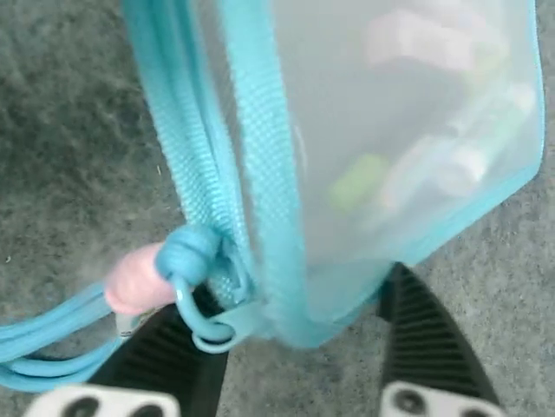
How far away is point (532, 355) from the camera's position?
0.783 ft

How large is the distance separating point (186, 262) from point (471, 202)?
159 millimetres

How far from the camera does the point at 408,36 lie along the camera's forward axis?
0.190 meters

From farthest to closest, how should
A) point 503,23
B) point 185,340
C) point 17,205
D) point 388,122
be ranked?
point 503,23
point 388,122
point 17,205
point 185,340

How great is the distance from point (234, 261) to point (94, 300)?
0.077m

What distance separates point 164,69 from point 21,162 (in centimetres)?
7.4

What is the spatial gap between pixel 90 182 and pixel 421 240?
148 mm

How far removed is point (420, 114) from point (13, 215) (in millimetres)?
183

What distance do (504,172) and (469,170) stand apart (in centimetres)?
2.4

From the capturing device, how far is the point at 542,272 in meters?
0.241

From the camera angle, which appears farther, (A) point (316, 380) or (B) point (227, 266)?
(A) point (316, 380)

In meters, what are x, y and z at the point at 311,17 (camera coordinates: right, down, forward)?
(0.011, -0.082, 0.170)

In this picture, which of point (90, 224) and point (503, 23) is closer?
point (90, 224)

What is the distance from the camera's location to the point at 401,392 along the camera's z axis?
76 millimetres

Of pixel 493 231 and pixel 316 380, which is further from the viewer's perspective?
pixel 493 231

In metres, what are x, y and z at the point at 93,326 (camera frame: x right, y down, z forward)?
(-0.079, 0.048, 0.160)

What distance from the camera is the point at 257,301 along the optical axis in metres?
0.110

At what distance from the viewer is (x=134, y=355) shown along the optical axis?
0.085 m

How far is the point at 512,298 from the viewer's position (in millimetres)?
233

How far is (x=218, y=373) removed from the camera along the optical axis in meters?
0.099

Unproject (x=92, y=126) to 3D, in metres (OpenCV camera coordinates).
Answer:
(-0.078, -0.033, 0.158)

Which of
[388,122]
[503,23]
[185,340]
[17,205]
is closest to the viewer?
[185,340]

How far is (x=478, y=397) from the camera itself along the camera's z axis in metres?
0.078
